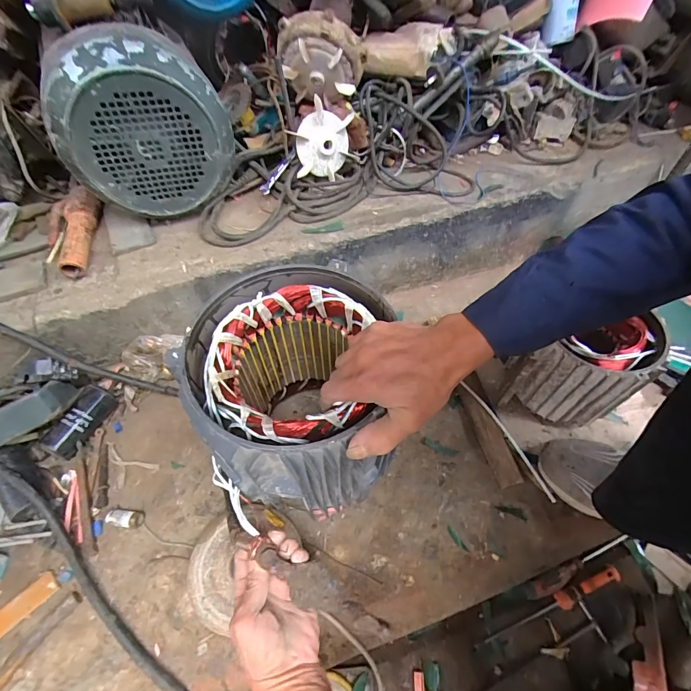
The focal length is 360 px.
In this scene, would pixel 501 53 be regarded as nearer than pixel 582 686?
No

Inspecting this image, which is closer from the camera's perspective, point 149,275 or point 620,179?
point 149,275

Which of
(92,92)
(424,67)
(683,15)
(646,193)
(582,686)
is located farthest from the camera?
(683,15)

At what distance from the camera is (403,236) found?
0.66m

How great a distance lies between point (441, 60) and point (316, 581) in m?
0.80

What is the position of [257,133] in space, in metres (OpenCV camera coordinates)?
(-0.169, -0.409, 0.702)

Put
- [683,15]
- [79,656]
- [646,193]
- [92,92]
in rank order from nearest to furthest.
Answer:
[646,193], [79,656], [92,92], [683,15]

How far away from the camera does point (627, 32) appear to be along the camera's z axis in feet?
2.48

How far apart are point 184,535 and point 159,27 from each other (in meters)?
0.82

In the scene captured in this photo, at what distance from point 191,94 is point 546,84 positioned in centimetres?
66.4

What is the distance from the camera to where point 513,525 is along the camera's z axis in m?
0.53

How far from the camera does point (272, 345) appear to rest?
47.5cm

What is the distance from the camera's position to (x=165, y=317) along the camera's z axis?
24.73 inches

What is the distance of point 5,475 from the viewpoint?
0.49 metres

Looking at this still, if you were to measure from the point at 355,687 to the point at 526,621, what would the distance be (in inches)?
11.25

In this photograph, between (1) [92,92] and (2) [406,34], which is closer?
(1) [92,92]

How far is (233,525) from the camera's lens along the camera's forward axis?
40.6 cm

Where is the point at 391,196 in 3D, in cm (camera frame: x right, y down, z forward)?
(8.7, -28.0, 68.6)

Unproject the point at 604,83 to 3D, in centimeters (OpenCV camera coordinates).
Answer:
(55.7, -56.4, 78.5)

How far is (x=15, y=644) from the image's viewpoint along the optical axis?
44.2cm

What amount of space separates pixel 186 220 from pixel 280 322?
0.35m

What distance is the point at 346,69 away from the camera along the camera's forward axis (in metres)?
0.64

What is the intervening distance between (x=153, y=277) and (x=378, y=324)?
1.369ft
